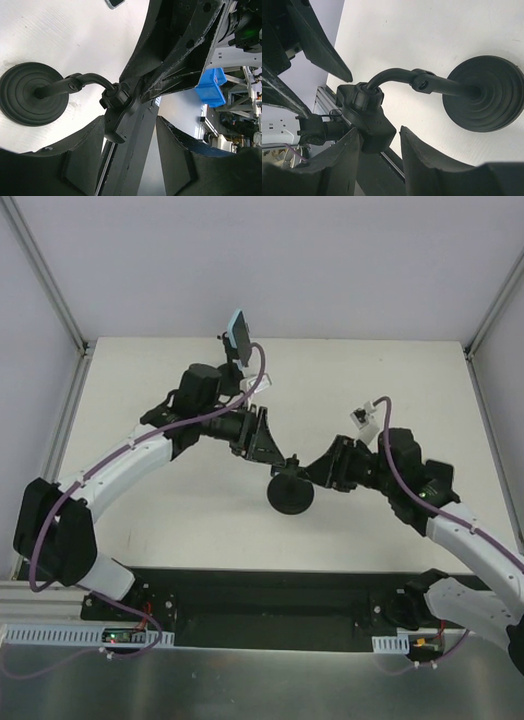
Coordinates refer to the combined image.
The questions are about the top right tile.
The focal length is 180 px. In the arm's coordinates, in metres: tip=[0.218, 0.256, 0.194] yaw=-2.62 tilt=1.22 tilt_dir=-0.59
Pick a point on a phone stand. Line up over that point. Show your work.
Phone stand: at (483, 91)
Going straight down, the gripper lands at: (471, 129)
Gap right in the picture ~ 0.022 m
Gap up in the picture ~ 0.053 m
Picture right, in the arm's axes = (cos(yaw), sin(yaw)) = (cos(-2.62), sin(-2.62)) = (-0.867, -0.498)
Picture up, in the arm's axes = (-sin(yaw), cos(yaw)) = (0.498, -0.867)
Move = gap right * picture right + gap up * picture up = 0.022 * (-0.867, -0.498) + 0.053 * (0.498, -0.867) = (0.007, -0.057) m
Goal = tip + move = (0.218, 0.256) + (0.007, -0.057) = (0.225, 0.199) m
Distance to move = sqrt(0.007**2 + (-0.057)**2) = 0.057 m
Lined up to begin with (within 0.02 m)? 0.057 >= 0.02, so no
